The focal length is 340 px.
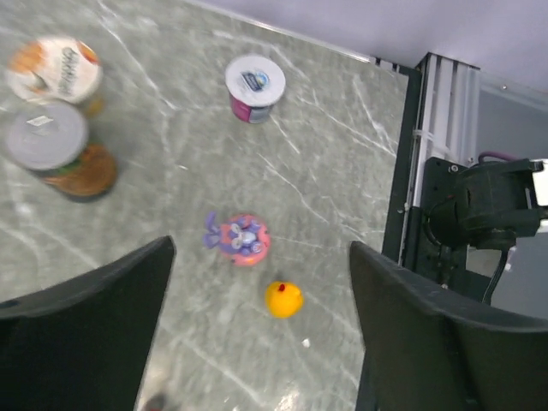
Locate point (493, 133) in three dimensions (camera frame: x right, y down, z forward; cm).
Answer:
(34.9, -11.8, 52.5)

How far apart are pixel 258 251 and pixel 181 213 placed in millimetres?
109

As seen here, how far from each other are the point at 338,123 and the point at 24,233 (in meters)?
0.422

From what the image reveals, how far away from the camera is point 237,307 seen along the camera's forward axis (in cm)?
39.2

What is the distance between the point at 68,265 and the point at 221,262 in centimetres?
17.2

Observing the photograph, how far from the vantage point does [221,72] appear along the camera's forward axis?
1.571 feet

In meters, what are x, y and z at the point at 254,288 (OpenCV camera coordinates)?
(-0.022, 0.097, 0.401)

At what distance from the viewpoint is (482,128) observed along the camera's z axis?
0.524m

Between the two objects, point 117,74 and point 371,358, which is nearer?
point 371,358

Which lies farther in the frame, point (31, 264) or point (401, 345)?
point (31, 264)

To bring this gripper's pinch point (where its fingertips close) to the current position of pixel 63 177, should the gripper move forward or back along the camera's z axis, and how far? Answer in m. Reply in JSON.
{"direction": "forward", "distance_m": 0.173}

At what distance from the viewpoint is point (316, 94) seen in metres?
0.494

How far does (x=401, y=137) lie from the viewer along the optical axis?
50.1cm

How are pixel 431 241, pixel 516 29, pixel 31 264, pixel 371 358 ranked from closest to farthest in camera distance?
pixel 371 358
pixel 31 264
pixel 431 241
pixel 516 29

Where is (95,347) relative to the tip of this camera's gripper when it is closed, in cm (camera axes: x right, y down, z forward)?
(-4.1, 1.9, -6.1)

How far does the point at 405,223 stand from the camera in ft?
1.509

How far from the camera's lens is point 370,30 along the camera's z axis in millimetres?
532

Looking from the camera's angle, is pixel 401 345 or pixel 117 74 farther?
pixel 117 74

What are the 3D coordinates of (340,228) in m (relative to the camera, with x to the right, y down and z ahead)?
(0.088, 0.027, 0.440)

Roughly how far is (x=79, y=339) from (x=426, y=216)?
0.451 meters

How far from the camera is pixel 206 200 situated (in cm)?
42.2

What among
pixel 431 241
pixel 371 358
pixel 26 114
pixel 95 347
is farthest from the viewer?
pixel 431 241

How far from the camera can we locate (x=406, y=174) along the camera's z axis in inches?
19.04

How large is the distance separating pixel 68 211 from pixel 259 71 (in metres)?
0.285

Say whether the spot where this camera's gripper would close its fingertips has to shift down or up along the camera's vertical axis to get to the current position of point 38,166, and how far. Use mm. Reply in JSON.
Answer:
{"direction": "up", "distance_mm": 55}

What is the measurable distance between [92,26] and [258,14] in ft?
0.829

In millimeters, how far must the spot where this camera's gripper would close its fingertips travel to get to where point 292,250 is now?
277
